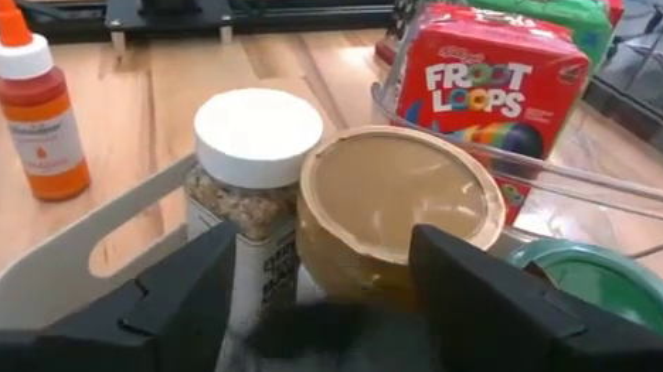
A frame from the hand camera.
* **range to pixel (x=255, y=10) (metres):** 0.479
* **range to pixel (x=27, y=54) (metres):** 0.211
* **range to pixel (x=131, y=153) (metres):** 0.305
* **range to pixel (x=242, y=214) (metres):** 0.156
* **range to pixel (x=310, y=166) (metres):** 0.136
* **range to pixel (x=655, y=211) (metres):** 0.330
